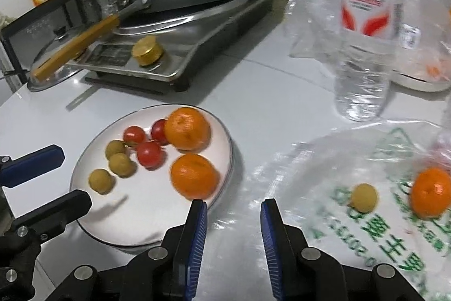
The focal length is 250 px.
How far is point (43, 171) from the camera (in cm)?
14.8
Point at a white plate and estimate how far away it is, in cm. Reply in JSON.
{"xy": [142, 205], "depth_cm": 22.8}
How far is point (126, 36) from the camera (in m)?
0.371
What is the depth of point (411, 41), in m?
0.265
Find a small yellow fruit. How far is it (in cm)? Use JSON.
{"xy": [364, 198], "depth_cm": 19.0}
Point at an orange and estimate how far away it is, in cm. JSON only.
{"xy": [194, 178], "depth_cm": 20.5}
